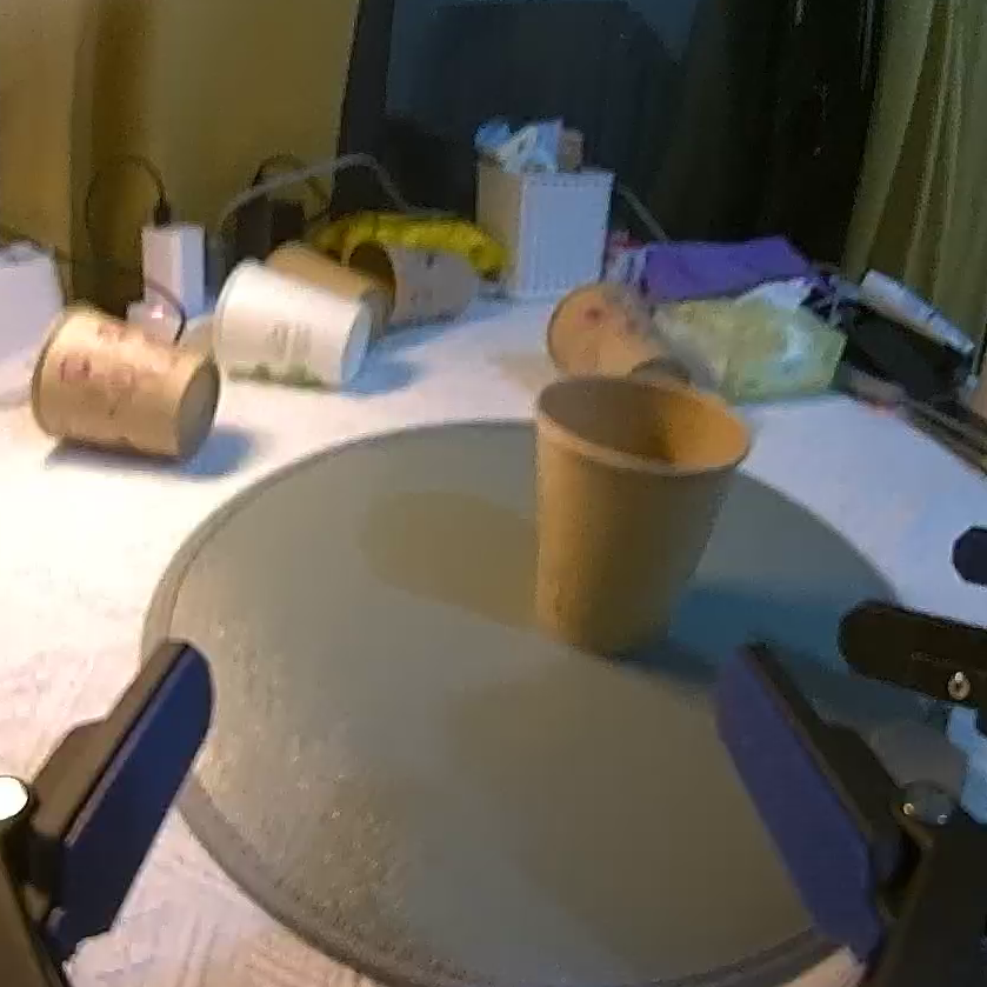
- How far does the round grey mat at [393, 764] sit from the brown paper cup at [626, 515]? [cm] A rough figure will do.
= 10
- How big is the brown paper cup along its longest side? [cm] A rough figure will do.
= 10
- How wide is the brown paper cup from the gripper's point of view? [cm] A rough figure will do.
= 6
- Say the depth of the round grey mat. [cm] A rough figure will do.
= 20
